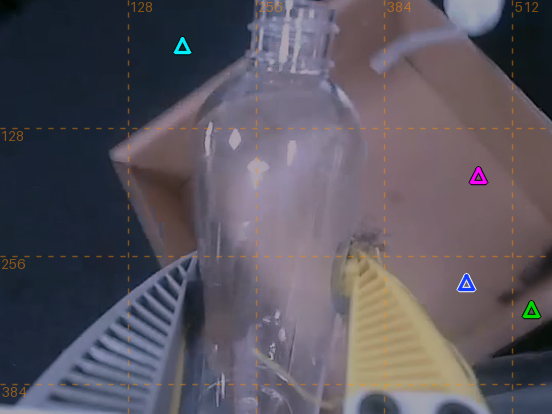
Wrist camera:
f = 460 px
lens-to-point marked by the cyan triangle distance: 398 mm
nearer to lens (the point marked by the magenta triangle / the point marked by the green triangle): The point marked by the green triangle
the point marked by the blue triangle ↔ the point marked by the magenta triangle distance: 61 mm
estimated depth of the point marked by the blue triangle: 241 mm
